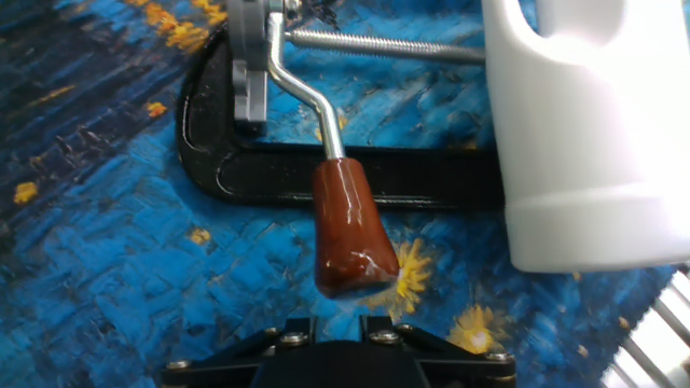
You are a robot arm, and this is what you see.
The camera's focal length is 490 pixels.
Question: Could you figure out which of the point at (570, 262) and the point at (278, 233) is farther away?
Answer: The point at (278, 233)

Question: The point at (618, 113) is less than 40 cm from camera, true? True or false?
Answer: True

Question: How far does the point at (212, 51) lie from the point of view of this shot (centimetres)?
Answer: 35.5 cm

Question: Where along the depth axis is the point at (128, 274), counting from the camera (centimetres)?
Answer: 32.3 cm

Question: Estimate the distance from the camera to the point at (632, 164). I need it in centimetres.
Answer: 26.9 cm

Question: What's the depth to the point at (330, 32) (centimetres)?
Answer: 35.6 cm

